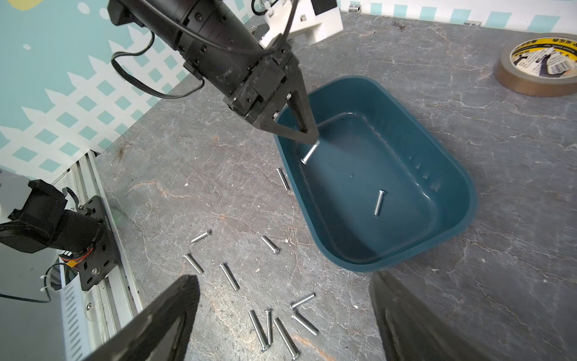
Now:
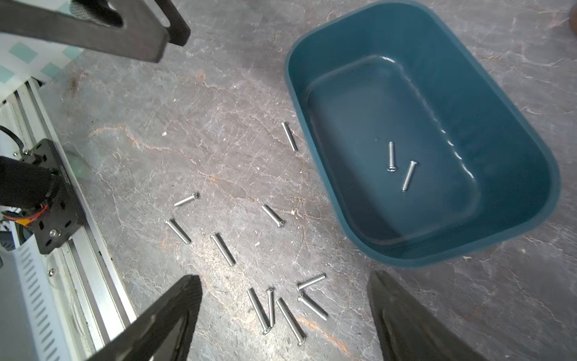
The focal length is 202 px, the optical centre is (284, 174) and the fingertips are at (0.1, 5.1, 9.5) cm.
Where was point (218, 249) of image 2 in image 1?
[225, 277]
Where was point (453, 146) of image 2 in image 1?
[412, 176]
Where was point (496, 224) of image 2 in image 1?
[440, 231]
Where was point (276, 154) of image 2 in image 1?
[273, 194]
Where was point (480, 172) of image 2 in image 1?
[434, 195]
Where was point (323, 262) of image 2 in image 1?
[313, 282]
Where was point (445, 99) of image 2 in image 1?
[398, 141]
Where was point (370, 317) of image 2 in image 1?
[355, 330]
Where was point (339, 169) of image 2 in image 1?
[322, 201]
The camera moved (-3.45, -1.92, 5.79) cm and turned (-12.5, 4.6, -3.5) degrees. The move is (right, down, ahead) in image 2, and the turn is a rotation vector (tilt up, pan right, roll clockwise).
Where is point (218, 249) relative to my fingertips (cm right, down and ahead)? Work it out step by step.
Match in image 1: (225, 277)
Lens distortion: small, but non-square pixels can throw off triangulation
Estimated depth ≈ 25.0 cm
Right of the camera ≈ -8.2 cm
Down from the camera ≈ 8.6 cm
Offset = (right, down, depth) − fingertips = (-8.2, 8.6, 25.0) − (0.1, 5.1, 9.5) = (-8.3, 3.5, 15.5) cm
Between the fingers? no
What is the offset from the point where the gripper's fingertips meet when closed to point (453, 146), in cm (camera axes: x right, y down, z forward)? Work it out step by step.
Match in image 1: (412, 176)
Lens distortion: small
Corrected for the turn = (412, 176) rotated by (12.5, -4.6, 3.5) degrees = (393, 139)
Shift in x = 393 − 453 = -60 px
Pixels from centre = 393 − 284 = 109 px
Depth = (focal length × move right − pixels from centre × move ahead) / shift = (202 × (-3.45) − 109 × 5.79) / (-60) = (-696.9 − 631.11) / (-60) = -1328.01 / (-60) = 22.1 cm
Right of the camera ≈ 18.6 cm
Down from the camera ≈ -2.9 cm
Offset = (right, down, depth) − fingertips = (18.6, -2.9, 22.1) − (0.1, 5.1, 9.5) = (18.5, -8.0, 12.6) cm
Between the fingers? no
